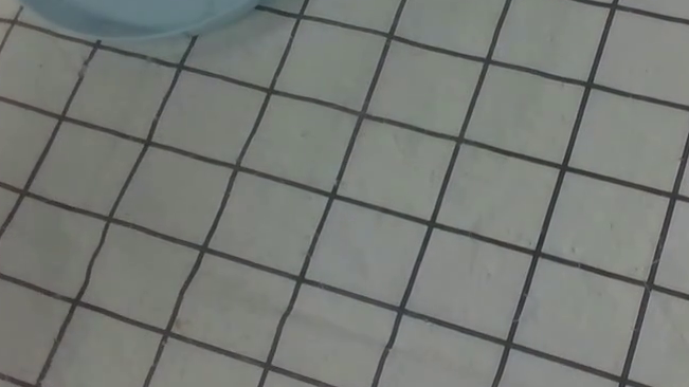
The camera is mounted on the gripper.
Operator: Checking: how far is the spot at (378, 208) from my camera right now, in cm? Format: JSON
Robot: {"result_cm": 42.5}
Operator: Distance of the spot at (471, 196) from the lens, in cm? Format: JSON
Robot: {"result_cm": 41.4}
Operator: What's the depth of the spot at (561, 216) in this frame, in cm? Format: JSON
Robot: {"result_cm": 39.9}
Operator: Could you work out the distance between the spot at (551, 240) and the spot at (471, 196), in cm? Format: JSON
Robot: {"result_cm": 4.1}
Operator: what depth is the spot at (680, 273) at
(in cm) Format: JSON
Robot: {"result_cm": 37.7}
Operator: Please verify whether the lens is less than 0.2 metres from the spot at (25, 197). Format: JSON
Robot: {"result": false}
